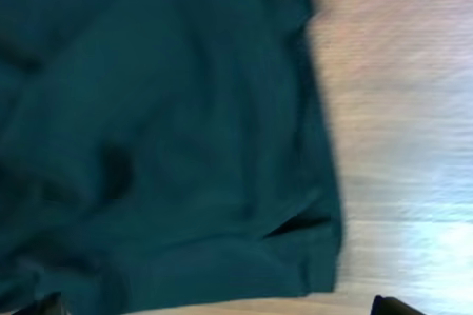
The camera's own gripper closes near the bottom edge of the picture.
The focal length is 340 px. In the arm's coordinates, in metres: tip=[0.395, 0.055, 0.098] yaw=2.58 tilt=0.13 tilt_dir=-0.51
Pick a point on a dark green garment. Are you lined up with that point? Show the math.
Dark green garment: at (114, 175)
Spot straight below the gripper: (251, 167)
Error right in the image ≈ -0.084 m
Error up in the image ≈ -0.011 m
Image right, in the arm's axes = (cos(yaw), sin(yaw)) = (cos(2.58), sin(2.58)) = (-0.846, 0.533)
Image up, in the arm's axes = (-sin(yaw), cos(yaw)) = (-0.533, -0.846)
Move = error right × image right + error up × image up = -0.084 × (-0.846, 0.533) + (-0.011) × (-0.533, -0.846) = (0.077, -0.035) m
New position = tip + move = (0.395, 0.055) + (0.077, -0.035) = (0.472, 0.020) m
Length of the move = √(0.077² + (-0.035)²) = 0.085 m
Lined up (within 0.02 m)? 0.085 ≥ 0.02, so no
